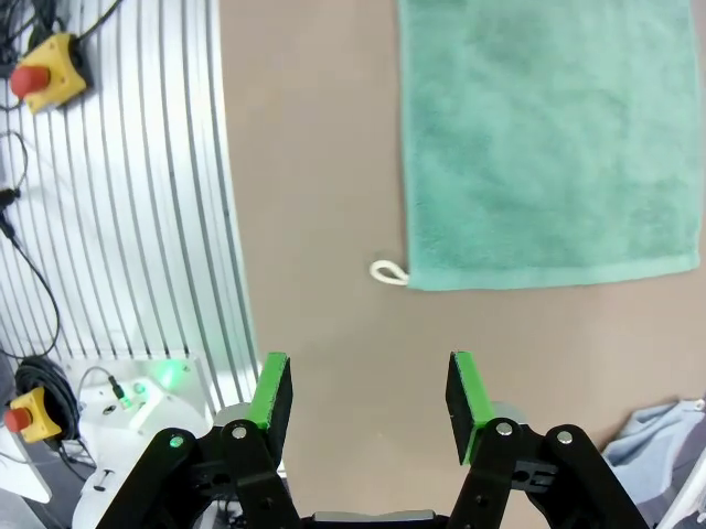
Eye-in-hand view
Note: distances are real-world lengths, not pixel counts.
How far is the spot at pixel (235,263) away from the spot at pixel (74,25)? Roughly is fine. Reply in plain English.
~39 cm
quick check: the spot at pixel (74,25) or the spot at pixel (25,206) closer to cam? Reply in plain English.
The closer one is the spot at pixel (74,25).
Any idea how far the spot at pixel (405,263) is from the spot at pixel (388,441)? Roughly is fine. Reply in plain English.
I get 19 cm.
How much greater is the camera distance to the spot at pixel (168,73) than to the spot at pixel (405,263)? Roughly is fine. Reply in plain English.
Depth difference is 6 cm.
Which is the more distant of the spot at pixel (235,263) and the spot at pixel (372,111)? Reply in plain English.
The farther one is the spot at pixel (235,263).
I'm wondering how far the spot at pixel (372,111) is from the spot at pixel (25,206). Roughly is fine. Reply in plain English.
I get 49 cm.
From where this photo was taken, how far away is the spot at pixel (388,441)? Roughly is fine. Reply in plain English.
I'd say 38 cm.
